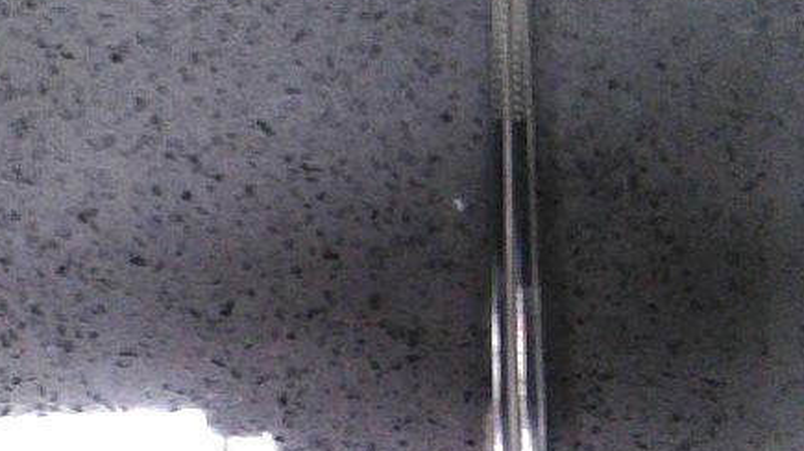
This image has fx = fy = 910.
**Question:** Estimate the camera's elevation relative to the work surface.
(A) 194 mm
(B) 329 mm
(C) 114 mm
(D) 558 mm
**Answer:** A

